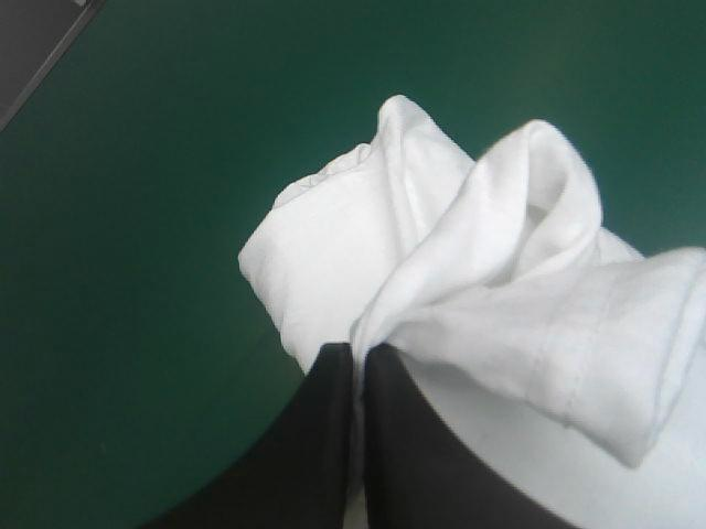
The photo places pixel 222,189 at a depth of 39.8 cm.
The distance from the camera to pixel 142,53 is 50.4 cm.
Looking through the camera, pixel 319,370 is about 10.3 cm away.
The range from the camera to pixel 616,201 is 27.2 cm.
